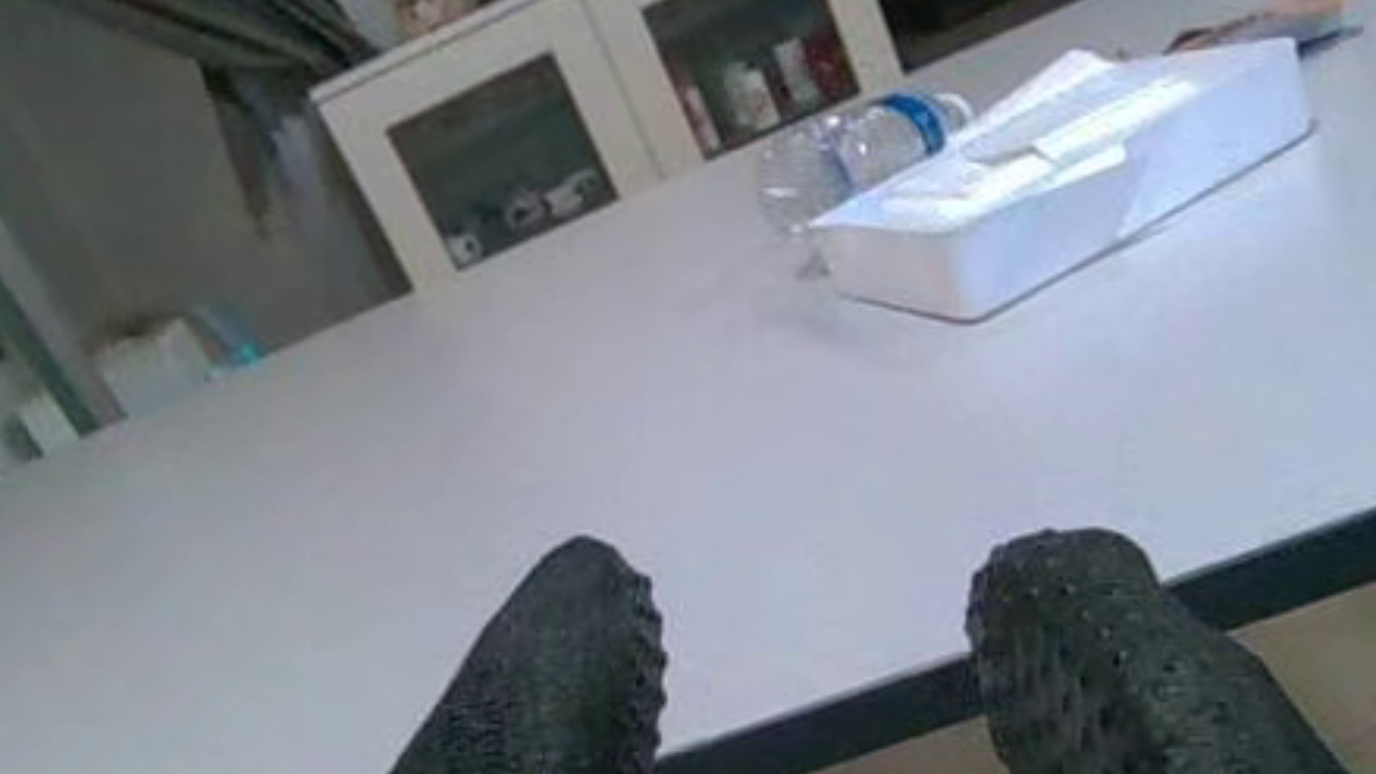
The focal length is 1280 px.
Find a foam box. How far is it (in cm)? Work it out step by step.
Location: (1070, 170)
Opposite edges: (844, 295), (1280, 42)
Size in the image = √((1280 - 844)² + (295 - 42)²) = 504 px
Actual size ≈ 17.3 cm
Depth = focal length × actual size / size in the image = 1280 × 17.3 / 504 = 43.9 cm
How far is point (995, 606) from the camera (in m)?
0.099
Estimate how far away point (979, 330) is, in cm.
41.0
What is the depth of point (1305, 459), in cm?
27.1
